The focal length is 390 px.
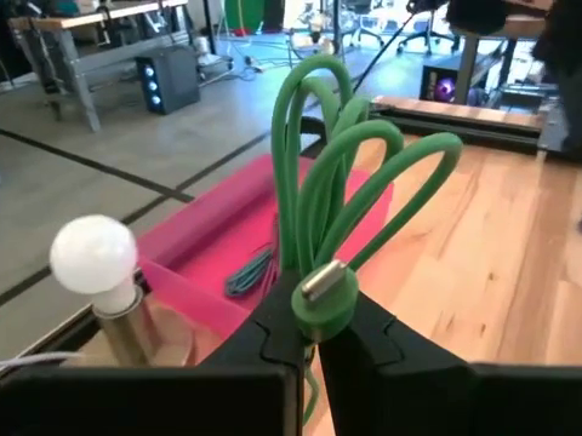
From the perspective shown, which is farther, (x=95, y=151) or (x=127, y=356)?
(x=95, y=151)

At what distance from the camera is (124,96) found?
4.124 metres

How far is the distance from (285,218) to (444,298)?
1.116 feet

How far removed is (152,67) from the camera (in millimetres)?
3346

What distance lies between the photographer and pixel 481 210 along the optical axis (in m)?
0.518

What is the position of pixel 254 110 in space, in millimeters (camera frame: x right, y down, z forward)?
(-330, -947, 3471)

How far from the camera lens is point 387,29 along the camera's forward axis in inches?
169.09

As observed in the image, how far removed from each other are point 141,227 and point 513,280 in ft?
6.522

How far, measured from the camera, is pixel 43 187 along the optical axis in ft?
8.420

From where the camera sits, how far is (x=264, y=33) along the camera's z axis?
206.07 inches

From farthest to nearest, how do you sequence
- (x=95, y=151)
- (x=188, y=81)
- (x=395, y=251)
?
(x=188, y=81) > (x=95, y=151) > (x=395, y=251)

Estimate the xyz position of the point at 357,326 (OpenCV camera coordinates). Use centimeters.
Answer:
(1.2, 2.0, 7.2)

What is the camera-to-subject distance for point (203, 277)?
1.428ft

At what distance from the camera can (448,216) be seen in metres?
0.512

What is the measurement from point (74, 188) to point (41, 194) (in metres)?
0.205

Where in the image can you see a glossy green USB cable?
(341, 199)

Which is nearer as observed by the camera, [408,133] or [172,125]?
[408,133]

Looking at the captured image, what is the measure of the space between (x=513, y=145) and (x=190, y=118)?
315.1cm
